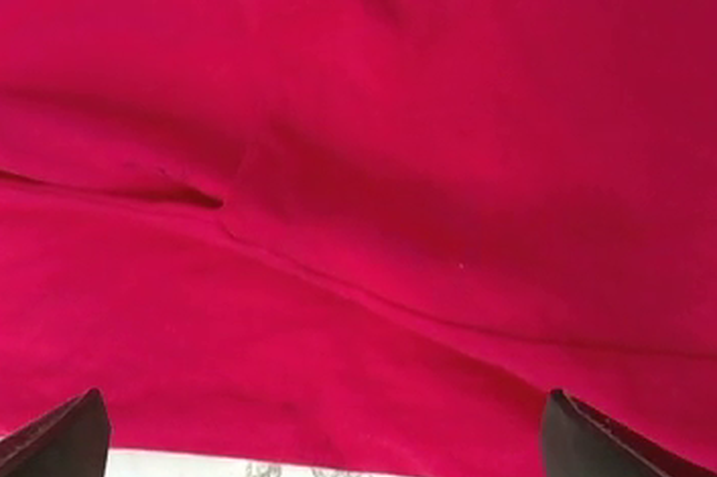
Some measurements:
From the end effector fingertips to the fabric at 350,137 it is 12.7 cm.
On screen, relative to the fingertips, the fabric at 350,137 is higher.
